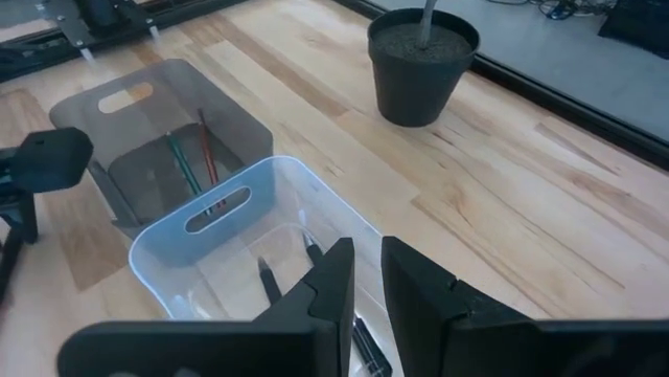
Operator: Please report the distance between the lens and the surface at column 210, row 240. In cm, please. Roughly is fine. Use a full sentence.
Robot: The range from the camera to the surface at column 210, row 240 is 30 cm.
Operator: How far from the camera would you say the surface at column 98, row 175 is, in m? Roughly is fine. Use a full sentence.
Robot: The z-distance from the camera to the surface at column 98, row 175 is 0.33 m.
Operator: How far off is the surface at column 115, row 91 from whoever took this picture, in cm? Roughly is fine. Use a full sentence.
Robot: The surface at column 115, row 91 sits 35 cm from the camera.
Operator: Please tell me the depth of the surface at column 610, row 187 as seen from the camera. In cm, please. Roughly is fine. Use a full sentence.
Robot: The surface at column 610, row 187 is at a depth of 36 cm.
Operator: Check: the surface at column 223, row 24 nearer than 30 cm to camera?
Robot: no
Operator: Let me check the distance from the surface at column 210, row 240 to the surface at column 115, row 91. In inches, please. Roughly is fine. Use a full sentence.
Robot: A string stretched from the surface at column 210, row 240 to the surface at column 115, row 91 would measure 8 in.
